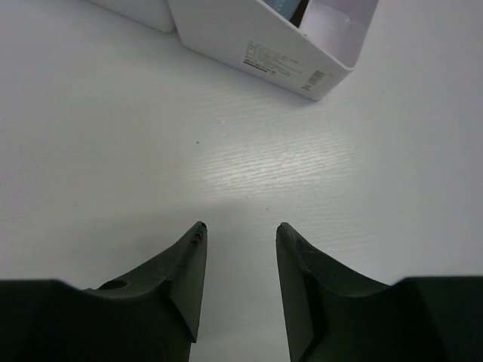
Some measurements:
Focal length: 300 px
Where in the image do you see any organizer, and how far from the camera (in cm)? [264, 41], 20.7 cm
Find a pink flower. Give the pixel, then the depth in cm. I don't see a pink flower.
